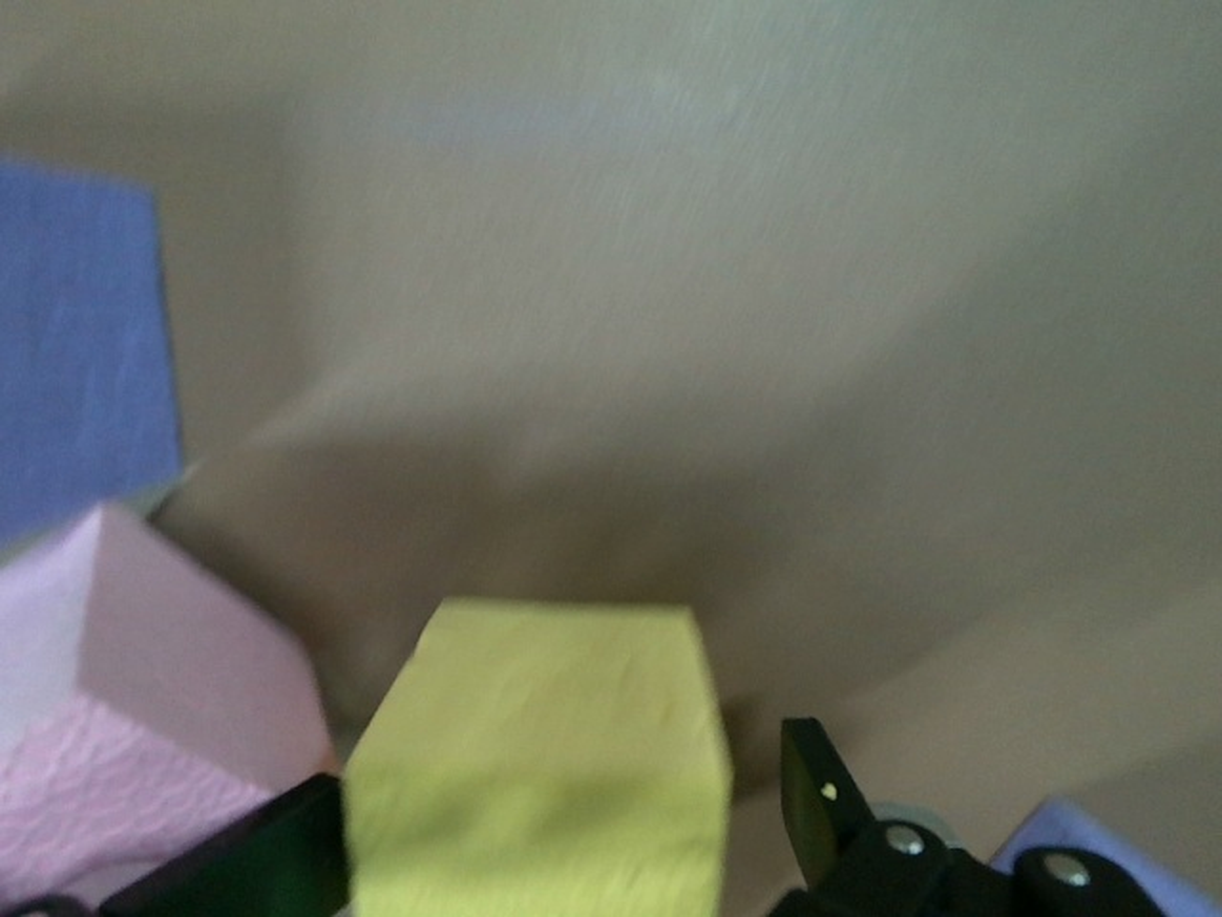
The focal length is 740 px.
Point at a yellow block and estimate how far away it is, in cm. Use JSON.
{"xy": [537, 772], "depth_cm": 11.3}
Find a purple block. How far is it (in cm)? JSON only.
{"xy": [1058, 822], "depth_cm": 18.0}
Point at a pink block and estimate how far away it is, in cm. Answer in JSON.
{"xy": [163, 711], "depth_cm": 11.7}
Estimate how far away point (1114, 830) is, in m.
0.182
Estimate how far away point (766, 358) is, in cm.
16.0
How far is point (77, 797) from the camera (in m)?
0.110
